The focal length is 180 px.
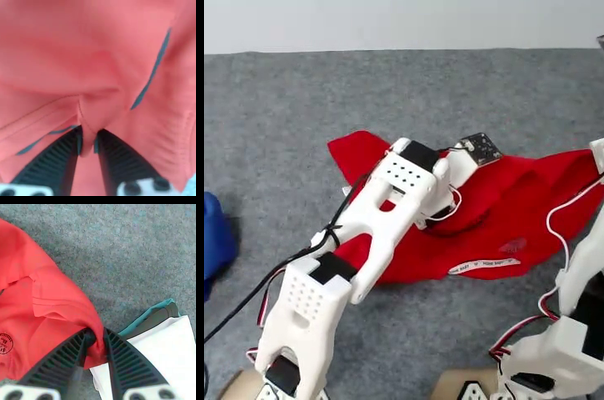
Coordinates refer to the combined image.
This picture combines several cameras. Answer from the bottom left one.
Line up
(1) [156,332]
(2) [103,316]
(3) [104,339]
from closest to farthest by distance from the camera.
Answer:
(3) [104,339] → (1) [156,332] → (2) [103,316]

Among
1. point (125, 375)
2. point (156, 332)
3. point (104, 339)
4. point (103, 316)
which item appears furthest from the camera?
point (103, 316)

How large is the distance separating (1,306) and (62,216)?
157mm

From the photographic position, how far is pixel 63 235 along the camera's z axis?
0.28 m

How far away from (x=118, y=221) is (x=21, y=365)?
9.93 inches

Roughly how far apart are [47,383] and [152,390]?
0.04 m

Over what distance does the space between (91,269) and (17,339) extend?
14.7cm

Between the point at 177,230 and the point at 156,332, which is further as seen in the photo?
the point at 177,230

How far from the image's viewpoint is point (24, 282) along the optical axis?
0.22 m

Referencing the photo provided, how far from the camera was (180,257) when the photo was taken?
0.33 metres

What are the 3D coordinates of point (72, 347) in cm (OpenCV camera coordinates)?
(-1.5, 2.7, 11.1)

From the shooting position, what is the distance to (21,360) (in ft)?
0.71

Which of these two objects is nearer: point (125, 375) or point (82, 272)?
point (125, 375)

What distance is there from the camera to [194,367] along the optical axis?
273 mm

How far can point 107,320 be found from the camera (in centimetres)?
30.4

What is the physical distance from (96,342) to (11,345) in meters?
0.13

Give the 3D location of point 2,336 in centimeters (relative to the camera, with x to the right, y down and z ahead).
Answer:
(-10.8, 3.9, 21.8)

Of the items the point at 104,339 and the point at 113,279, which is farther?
the point at 113,279

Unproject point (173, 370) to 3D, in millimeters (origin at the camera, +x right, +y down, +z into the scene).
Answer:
(114, 103, 270)

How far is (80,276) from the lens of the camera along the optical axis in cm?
29.1

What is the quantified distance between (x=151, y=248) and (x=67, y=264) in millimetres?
148

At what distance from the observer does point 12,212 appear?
0.27m

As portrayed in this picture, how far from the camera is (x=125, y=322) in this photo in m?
0.31
